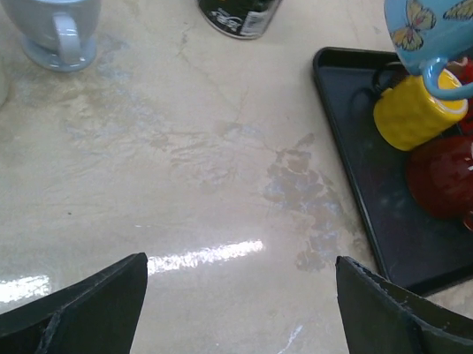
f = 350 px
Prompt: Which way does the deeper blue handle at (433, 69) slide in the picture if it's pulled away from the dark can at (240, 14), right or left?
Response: right

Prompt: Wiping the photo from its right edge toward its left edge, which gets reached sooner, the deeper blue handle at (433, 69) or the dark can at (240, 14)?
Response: the deeper blue handle

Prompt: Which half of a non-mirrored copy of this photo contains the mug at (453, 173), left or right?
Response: right

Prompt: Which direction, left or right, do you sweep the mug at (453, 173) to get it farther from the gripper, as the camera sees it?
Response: right

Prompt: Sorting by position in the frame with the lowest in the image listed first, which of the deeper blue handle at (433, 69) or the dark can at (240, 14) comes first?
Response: the deeper blue handle

